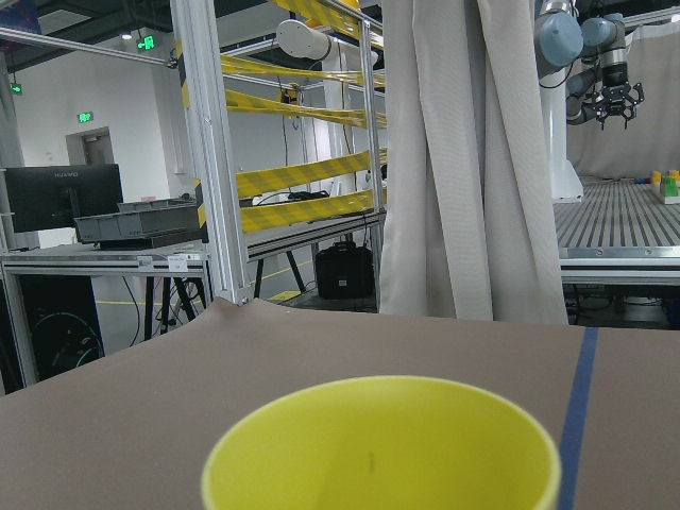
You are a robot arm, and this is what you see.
Check whether the distance from the camera to point x=277, y=376 exceeds 0.75 m. Write 1 for yes and 0 for no.
0
Which of the two, point x=458, y=483 or point x=638, y=347, is further from the camera? Tell me briefly.
In this photo, of point x=458, y=483 and point x=638, y=347, the more distant one is point x=638, y=347.
what is distance between point x=516, y=339 and point x=638, y=347
Roughly is fine. Tell me briefly.
Between point x=516, y=339 and point x=638, y=347, the distance is 0.09 m.
How much more remote from the camera is point x=521, y=335 than point x=261, y=476? Roughly is fine. Tell me briefly.
From the camera, point x=521, y=335 is more distant than point x=261, y=476 by 0.30 m.
Under 1 m from the camera, point x=516, y=339? Write 1 for yes and 0 for no.
1
Point x=7, y=480 — depth? Roughly is fine. Tell me briefly.
From the lens, point x=7, y=480 is about 0.27 m away.
